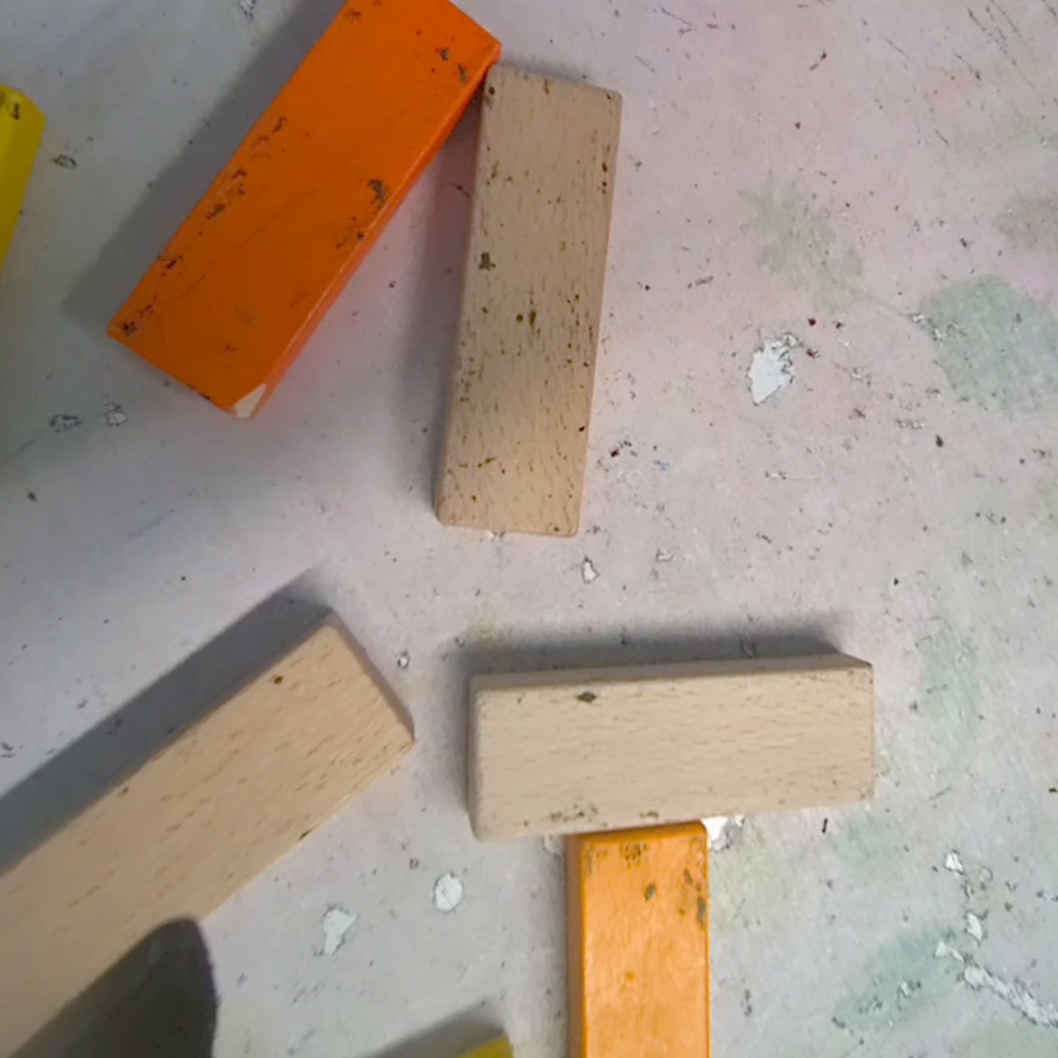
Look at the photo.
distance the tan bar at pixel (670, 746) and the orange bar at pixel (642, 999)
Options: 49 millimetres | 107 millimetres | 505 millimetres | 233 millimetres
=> 49 millimetres
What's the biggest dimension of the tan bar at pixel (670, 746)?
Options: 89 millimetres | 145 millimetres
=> 89 millimetres
